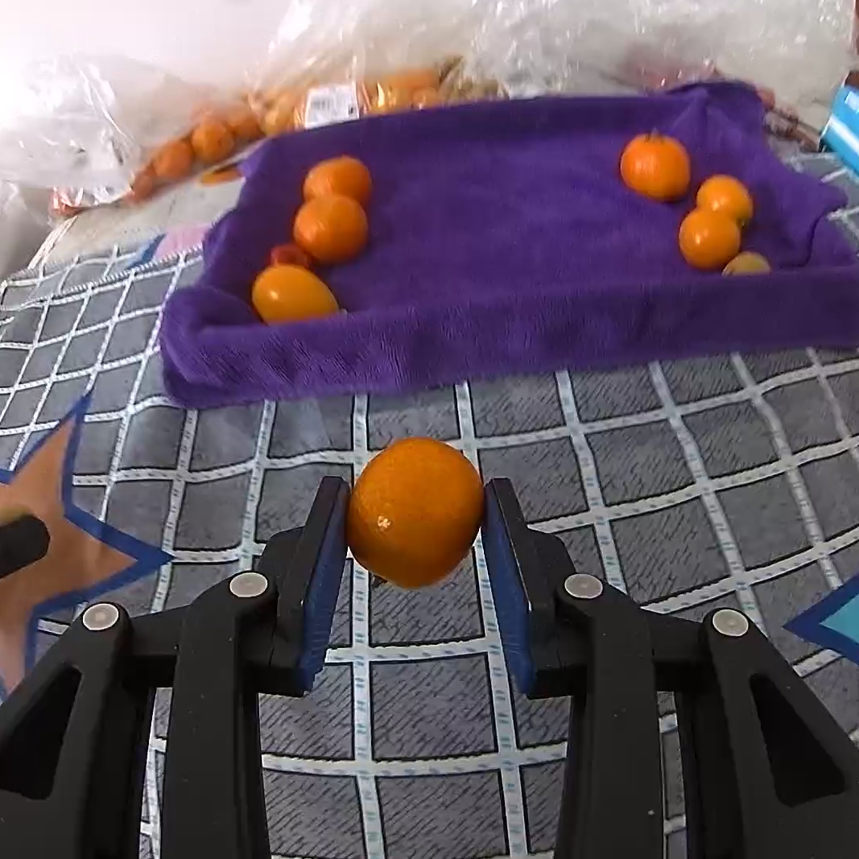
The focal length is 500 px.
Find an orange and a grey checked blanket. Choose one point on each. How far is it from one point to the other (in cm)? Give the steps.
Orange: at (415, 512), depth ≈ 10.2 cm
Grey checked blanket: at (687, 462), depth ≈ 16.7 cm
Gap across the image ≈ 10.4 cm
Depth gap = 16.7 - 10.2 = 6.5 cm
Straight-line distance = sqrt(gap across the image^2 + depth gap^2) = sqrt(10.4^2 + 6.5^2) = 12.3 cm
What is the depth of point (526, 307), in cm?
18.5
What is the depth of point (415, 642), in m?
0.142
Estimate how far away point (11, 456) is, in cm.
21.6
